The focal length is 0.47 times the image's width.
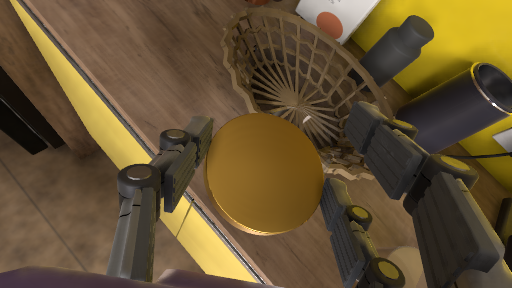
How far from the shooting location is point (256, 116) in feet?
0.585

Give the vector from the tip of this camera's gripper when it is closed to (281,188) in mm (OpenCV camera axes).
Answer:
(6, 21, 16)

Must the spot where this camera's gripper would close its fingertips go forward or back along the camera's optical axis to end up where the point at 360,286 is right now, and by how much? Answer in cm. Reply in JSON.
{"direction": "back", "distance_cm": 3.4}

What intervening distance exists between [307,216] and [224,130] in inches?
3.04

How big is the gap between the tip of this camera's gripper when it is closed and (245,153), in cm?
2.5

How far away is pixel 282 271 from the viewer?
325mm

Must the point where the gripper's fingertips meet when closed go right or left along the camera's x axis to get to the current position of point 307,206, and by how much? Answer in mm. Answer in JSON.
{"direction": "right", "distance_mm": 23}

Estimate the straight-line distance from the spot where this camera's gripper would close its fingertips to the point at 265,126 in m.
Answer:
0.037

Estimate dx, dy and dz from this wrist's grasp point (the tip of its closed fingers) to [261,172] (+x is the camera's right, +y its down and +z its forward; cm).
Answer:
(-0.7, 1.1, 1.6)

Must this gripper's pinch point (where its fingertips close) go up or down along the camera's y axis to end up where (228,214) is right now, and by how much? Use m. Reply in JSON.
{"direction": "down", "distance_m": 0.033}

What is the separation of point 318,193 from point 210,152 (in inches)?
3.03

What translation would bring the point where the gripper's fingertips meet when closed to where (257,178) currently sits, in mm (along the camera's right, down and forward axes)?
(-9, 15, 13)

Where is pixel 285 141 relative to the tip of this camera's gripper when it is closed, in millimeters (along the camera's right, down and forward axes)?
(11, -9, 31)

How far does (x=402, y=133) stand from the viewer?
0.106m

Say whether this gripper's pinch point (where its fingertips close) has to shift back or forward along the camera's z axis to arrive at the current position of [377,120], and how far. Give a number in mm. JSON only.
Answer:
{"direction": "back", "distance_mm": 26}

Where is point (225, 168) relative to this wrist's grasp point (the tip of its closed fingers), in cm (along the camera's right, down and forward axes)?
(-2.9, 0.8, 0.9)

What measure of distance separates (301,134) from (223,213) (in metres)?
0.080

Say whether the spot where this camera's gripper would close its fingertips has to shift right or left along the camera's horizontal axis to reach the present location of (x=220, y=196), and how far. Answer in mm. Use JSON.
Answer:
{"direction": "left", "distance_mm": 31}

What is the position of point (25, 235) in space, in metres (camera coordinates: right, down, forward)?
(-0.870, 0.345, 0.948)

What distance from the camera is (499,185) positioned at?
53.4cm
